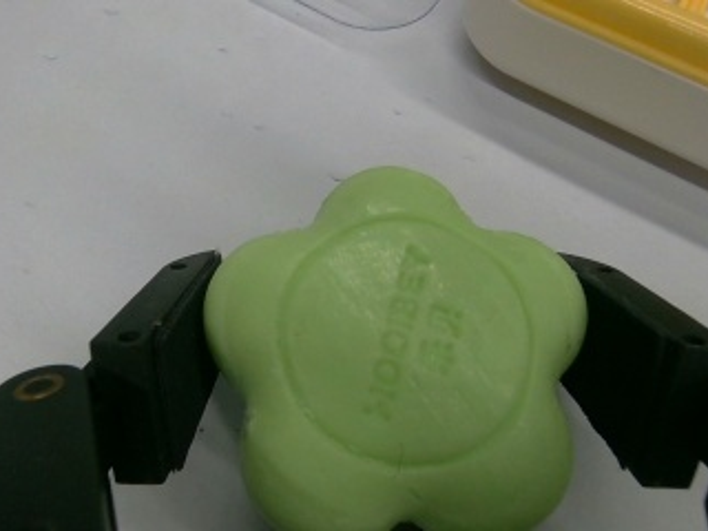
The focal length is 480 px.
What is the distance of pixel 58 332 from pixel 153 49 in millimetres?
83

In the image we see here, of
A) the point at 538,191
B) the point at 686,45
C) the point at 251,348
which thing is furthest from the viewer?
the point at 538,191

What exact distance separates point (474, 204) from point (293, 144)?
0.162 feet

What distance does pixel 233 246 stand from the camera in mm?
114

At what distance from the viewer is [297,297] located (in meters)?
0.065

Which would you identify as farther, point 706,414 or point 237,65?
point 237,65

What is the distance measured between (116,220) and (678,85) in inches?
5.20

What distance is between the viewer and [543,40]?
4.51 inches

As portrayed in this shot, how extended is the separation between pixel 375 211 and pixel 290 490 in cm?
3.9

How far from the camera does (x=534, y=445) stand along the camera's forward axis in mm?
61

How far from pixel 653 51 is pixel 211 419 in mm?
121

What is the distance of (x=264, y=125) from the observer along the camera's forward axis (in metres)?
0.128

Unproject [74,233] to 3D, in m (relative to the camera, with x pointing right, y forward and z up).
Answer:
(-0.067, 0.112, 0.008)

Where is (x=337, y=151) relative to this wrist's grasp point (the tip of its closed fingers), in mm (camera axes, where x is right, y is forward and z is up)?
(-10, 14, 38)

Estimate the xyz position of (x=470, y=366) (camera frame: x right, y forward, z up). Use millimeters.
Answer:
(15, 63, -13)

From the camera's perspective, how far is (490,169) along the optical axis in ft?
0.417

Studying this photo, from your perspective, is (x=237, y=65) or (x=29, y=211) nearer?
(x=29, y=211)

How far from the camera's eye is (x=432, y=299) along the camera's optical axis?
65 millimetres

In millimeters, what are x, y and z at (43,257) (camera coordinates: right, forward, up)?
(-73, 109, 2)

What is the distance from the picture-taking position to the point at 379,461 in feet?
0.197

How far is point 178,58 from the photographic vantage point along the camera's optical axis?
0.134 meters

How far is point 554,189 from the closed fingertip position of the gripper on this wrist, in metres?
0.056

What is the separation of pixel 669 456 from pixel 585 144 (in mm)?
88

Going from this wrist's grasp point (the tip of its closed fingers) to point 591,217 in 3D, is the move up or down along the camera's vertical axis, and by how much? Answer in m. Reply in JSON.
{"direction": "up", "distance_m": 0.021}

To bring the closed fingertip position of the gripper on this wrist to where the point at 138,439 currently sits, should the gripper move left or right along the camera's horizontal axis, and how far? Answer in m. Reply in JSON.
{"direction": "left", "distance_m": 0.036}

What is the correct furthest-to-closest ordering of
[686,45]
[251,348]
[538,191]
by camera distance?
[538,191] > [686,45] > [251,348]

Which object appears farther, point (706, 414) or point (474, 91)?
point (474, 91)
